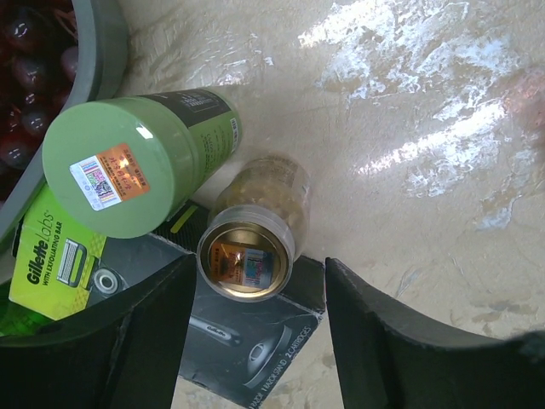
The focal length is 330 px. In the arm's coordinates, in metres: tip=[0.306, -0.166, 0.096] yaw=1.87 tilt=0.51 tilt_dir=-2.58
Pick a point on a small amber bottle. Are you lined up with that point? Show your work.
Small amber bottle: at (249, 247)
Spot straight below the gripper: (259, 261)
Offset right in the picture ≈ -0.001 m
Offset up in the picture ≈ 0.014 m
Picture right, in the arm's axes = (cos(yaw), sin(yaw)) = (cos(1.87), sin(1.87)) = (-0.295, 0.956)
Picture up, in the arm's axes = (-sin(yaw), cos(yaw)) = (-0.956, -0.295)
Move = offset right × picture right + offset up × picture up = -0.001 × (-0.295, 0.956) + 0.014 × (-0.956, -0.295) = (-0.013, -0.005) m
Goal = tip + move = (0.306, -0.166) + (-0.013, -0.005) = (0.293, -0.171) m
Distance to move = √((-0.013)² + (-0.005)²) = 0.014 m
Lined up (within 0.02 m)? 0.014 < 0.02, so yes
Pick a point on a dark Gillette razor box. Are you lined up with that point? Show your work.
Dark Gillette razor box: at (248, 341)
Spot straight below the gripper: (259, 261)
Offset right in the picture ≈ -0.015 m
Offset up in the picture ≈ -0.075 m
Picture right, in the arm's axes = (cos(yaw), sin(yaw)) = (cos(1.87), sin(1.87)) = (-0.295, 0.956)
Picture up, in the arm's axes = (-sin(yaw), cos(yaw)) = (-0.956, -0.295)
Move = offset right × picture right + offset up × picture up = -0.015 × (-0.295, 0.956) + (-0.075) × (-0.956, -0.295) = (0.076, 0.008) m
Goal = tip + move = (0.306, -0.166) + (0.076, 0.008) = (0.382, -0.158) m
Distance to move = √(0.076² + 0.008²) = 0.076 m
Lined up (within 0.02 m)? 0.076 ≥ 0.02, so no
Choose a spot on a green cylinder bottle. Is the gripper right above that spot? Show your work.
Green cylinder bottle: at (118, 166)
Spot straight below the gripper: (259, 261)
Offset right in the picture ≈ -0.044 m
Offset up in the picture ≈ 0.048 m
Picture right, in the arm's axes = (cos(yaw), sin(yaw)) = (cos(1.87), sin(1.87)) = (-0.295, 0.956)
Picture up, in the arm's axes = (-sin(yaw), cos(yaw)) = (-0.956, -0.295)
Move = offset right × picture right + offset up × picture up = -0.044 × (-0.295, 0.956) + 0.048 × (-0.956, -0.295) = (-0.033, -0.056) m
Goal = tip + move = (0.306, -0.166) + (-0.033, -0.056) = (0.273, -0.222) m
Distance to move = √((-0.033)² + (-0.056)²) = 0.065 m
Lined up (within 0.02 m)? 0.065 ≥ 0.02, so no
